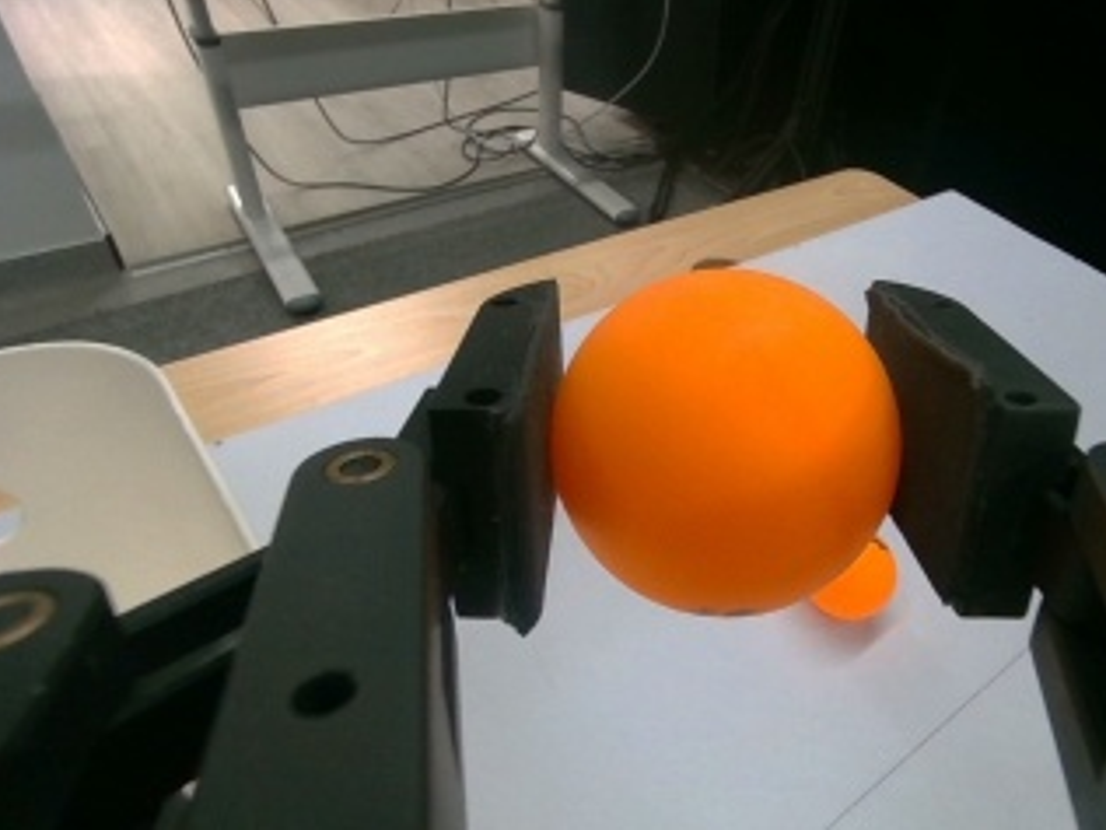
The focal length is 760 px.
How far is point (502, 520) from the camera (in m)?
0.08
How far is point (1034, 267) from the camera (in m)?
0.58
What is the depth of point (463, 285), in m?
0.53
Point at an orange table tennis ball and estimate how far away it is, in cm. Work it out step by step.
Pixel: (852, 597)
Edge pixels: (834, 615), (895, 558)
Span in the image = √((895 - 834)² + (615 - 558)²) = 83 px
Physical span ≈ 3.5 cm
Depth = focal length · physical span / span in the image = 760 · 3.5 / 83 = 32.0 cm
